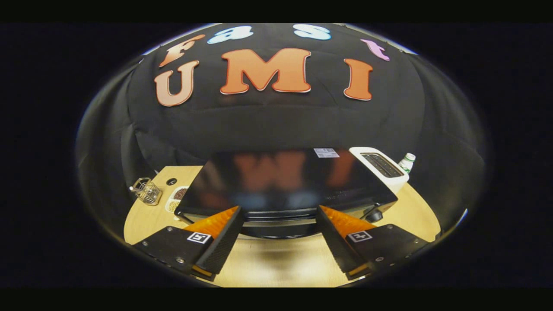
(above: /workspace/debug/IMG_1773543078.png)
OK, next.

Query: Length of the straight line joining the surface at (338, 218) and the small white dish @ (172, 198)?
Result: 544 mm
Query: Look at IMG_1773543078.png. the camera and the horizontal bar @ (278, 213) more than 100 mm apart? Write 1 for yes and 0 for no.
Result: 1
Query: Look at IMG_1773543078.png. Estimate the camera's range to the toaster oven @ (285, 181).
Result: 230 mm
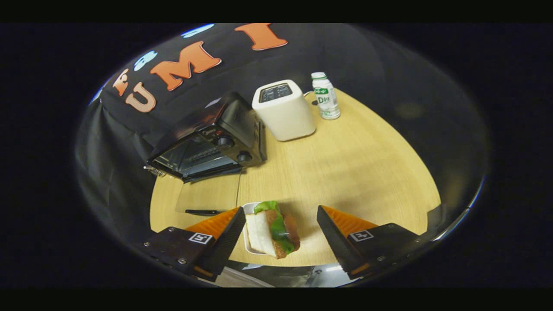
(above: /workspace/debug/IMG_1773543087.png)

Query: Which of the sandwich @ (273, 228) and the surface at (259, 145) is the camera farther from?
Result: The surface at (259, 145)
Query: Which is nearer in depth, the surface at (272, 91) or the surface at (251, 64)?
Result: The surface at (272, 91)
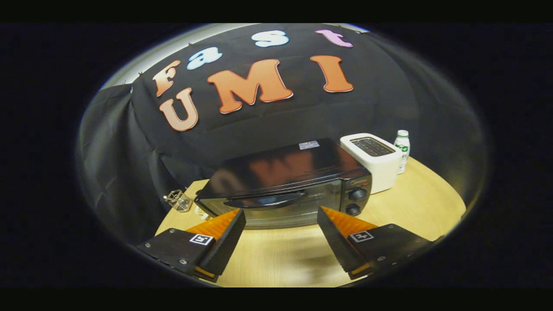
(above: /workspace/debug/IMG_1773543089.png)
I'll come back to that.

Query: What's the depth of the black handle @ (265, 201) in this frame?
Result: 221 mm
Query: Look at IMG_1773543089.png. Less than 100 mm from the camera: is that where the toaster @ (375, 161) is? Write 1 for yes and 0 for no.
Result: 0
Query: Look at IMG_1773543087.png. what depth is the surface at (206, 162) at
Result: 435 mm
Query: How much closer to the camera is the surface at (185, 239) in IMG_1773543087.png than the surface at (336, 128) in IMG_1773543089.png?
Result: 532 mm
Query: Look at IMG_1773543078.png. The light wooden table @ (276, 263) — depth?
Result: 235 mm
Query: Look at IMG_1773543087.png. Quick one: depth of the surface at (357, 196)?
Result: 246 mm
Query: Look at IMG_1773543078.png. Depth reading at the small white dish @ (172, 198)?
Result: 399 mm
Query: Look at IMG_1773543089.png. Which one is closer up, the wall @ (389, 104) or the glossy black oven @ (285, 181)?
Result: The glossy black oven
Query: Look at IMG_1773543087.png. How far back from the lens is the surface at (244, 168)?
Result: 391 mm
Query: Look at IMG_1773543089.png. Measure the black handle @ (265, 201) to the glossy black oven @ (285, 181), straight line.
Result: 51 mm
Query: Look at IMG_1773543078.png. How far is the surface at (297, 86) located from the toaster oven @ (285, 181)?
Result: 398 mm
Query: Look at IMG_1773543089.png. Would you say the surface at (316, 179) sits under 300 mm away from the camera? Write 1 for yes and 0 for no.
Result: 1
